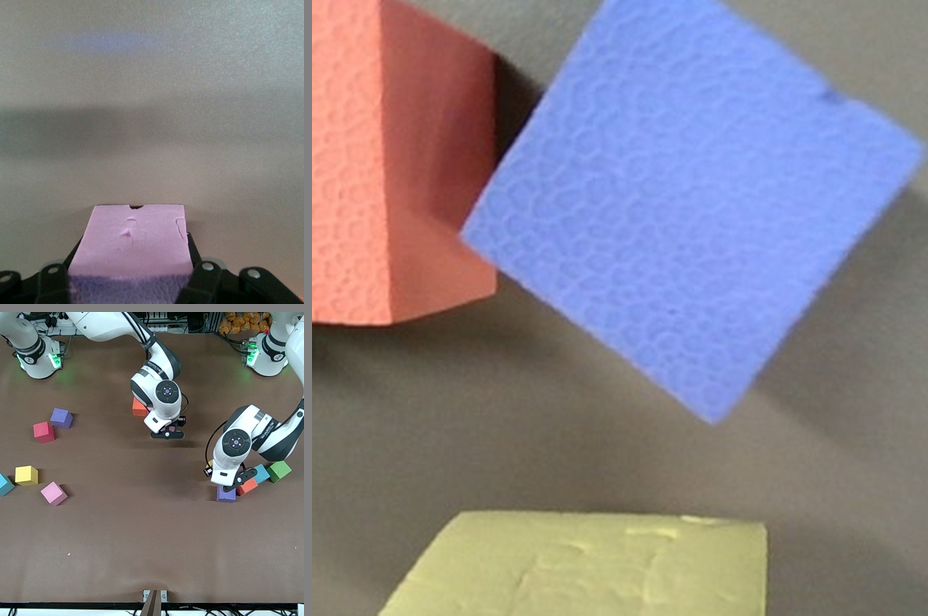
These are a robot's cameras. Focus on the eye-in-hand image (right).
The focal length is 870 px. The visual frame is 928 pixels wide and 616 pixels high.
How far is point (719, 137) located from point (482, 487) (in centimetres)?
12.4

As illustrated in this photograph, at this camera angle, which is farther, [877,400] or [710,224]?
[877,400]

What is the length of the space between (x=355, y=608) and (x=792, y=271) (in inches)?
6.62

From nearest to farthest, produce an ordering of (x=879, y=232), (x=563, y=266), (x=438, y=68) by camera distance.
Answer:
(x=563, y=266) < (x=438, y=68) < (x=879, y=232)

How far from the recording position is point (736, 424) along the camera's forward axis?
0.216 meters

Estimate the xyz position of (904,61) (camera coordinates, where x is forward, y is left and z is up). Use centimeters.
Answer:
(19.8, -6.4, 5.5)

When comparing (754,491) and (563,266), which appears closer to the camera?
(563,266)

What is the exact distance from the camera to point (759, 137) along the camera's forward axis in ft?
0.484

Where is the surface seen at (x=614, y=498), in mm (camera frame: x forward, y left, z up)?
(224, 1, -50)

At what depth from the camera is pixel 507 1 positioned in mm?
213

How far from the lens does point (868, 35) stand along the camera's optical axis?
0.653 feet

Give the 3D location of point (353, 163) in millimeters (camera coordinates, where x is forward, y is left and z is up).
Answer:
(159, 48, 26)

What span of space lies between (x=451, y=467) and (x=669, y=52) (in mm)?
130

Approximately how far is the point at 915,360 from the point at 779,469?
0.140ft

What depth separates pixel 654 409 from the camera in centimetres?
21.9

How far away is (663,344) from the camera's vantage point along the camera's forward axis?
0.155m

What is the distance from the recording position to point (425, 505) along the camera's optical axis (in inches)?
9.20

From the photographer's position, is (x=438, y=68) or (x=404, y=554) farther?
(x=404, y=554)

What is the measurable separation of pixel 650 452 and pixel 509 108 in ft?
0.303

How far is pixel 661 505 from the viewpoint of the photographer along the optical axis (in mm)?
222

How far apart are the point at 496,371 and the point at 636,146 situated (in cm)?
9.3

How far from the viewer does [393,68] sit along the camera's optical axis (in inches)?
6.32

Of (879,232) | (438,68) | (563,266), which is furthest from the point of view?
(879,232)
